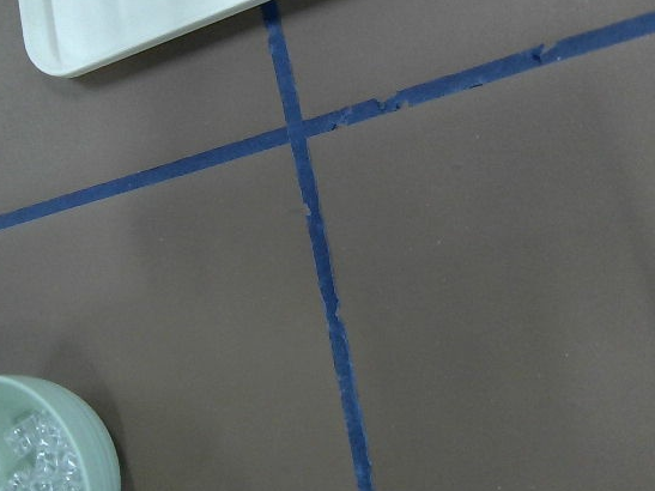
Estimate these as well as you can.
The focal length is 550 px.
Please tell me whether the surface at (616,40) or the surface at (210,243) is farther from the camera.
surface at (210,243)
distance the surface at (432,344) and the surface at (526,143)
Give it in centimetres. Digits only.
11.1
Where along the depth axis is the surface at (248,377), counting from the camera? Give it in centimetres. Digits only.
31.8
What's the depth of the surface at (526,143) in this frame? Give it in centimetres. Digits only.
27.5
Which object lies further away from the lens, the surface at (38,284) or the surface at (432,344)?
surface at (38,284)
